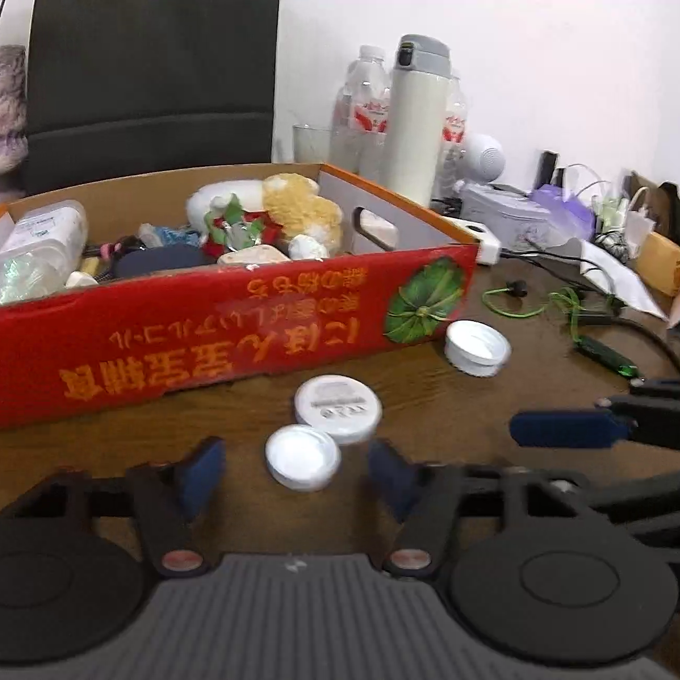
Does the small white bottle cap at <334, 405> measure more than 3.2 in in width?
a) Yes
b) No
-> b)
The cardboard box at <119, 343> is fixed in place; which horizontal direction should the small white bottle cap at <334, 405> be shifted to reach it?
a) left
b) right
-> a)
